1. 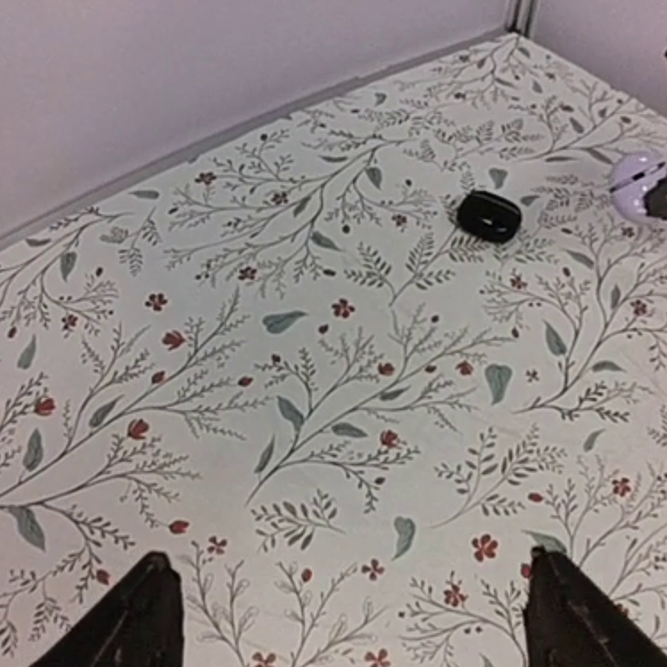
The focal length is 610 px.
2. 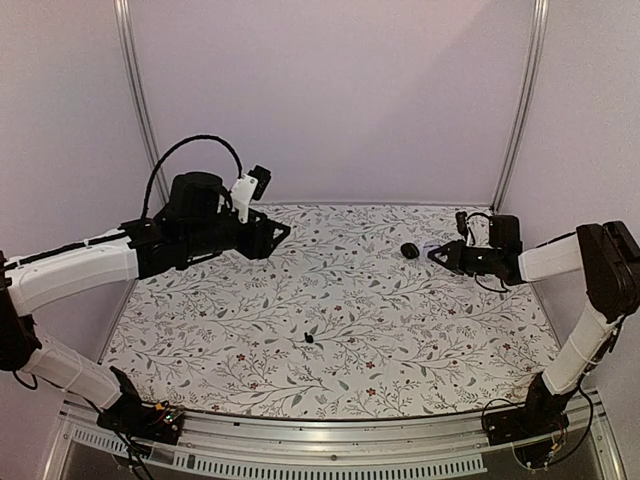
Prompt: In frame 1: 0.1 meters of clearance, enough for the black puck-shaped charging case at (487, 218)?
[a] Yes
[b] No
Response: a

